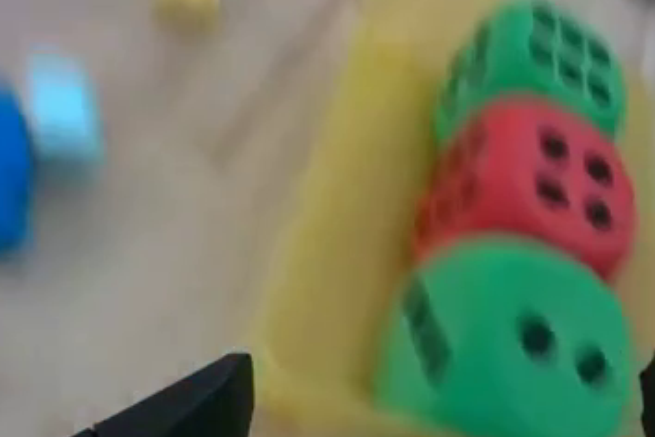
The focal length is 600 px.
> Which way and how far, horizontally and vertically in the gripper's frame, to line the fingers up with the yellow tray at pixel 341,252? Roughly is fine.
Left 3 cm and down 4 cm.
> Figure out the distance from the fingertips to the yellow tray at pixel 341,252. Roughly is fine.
19 cm.
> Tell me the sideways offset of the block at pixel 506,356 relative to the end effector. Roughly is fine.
Right 3 cm.
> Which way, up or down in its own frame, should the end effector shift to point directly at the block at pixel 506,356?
Down.
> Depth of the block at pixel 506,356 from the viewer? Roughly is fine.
21 cm.
